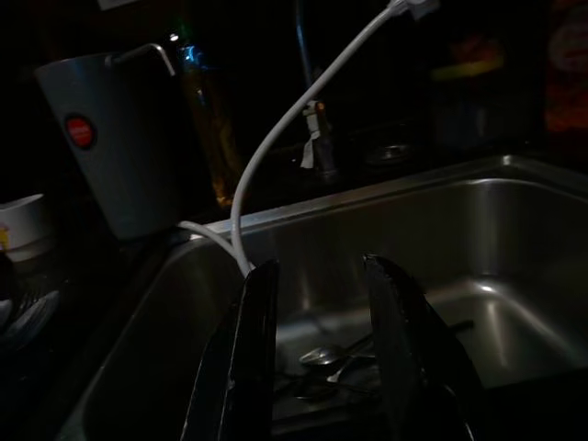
Can you tell if pixel x=446, y=207 is more than 28 centimetres away from the camera? Return a boolean. Answer: true
Estimate depth: pixel x=386, y=385. Answer: 8.3 centimetres
Quick one: depth of pixel x=488, y=99? Answer: 53.6 centimetres
Can you tell how far pixel x=100, y=387 is from the camera? Answer: 31.0 centimetres
